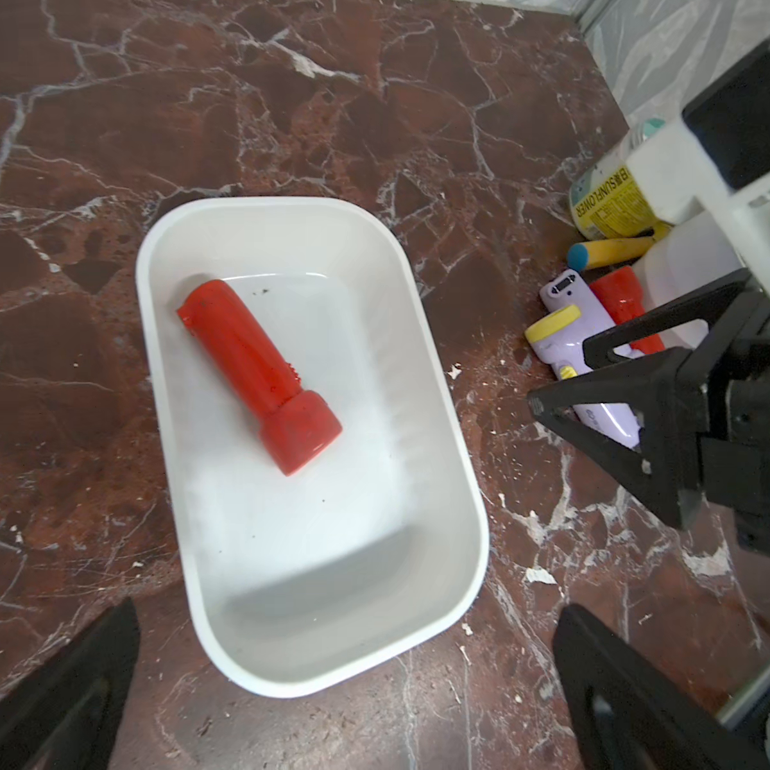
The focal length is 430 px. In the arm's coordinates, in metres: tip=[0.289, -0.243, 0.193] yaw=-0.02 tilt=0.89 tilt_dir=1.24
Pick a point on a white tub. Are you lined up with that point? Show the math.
White tub: at (336, 559)
Where the gripper would land if lowered vertically: (236, 583)
Gap right in the picture ≈ 0.062 m
Gap up in the picture ≈ 0.013 m
Picture right, in the arm's axes = (cos(yaw), sin(yaw)) = (cos(-0.02), sin(-0.02)) = (1.000, -0.020)
Picture up, in the arm's axes = (-sin(yaw), cos(yaw)) = (0.020, 1.000)
Move = gap right × picture right + gap up × picture up = 0.062 × (1.000, -0.020) + 0.013 × (0.020, 1.000) = (0.062, 0.012) m
New position = tip + move = (0.289, -0.243) + (0.062, 0.012) = (0.351, -0.231) m
Distance to move = √(0.062² + 0.012²) = 0.063 m
Lined up (within 0.02 m)? 0.063 ≥ 0.02, so no
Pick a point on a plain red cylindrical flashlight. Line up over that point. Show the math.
Plain red cylindrical flashlight: at (302, 426)
Where the gripper would land if lowered vertically: (236, 583)
Gap right in the picture ≈ 0.025 m
Gap up in the picture ≈ 0.082 m
Picture right, in the arm's axes = (cos(yaw), sin(yaw)) = (cos(-0.02), sin(-0.02)) = (1.000, -0.020)
Picture up, in the arm's axes = (-sin(yaw), cos(yaw)) = (0.020, 1.000)
Move = gap right × picture right + gap up × picture up = 0.025 × (1.000, -0.020) + 0.082 × (0.020, 1.000) = (0.027, 0.082) m
New position = tip + move = (0.289, -0.243) + (0.027, 0.082) = (0.316, -0.161) m
Distance to move = √(0.027² + 0.082²) = 0.086 m
Lined up to begin with (within 0.02 m)? 0.086 ≥ 0.02, so no
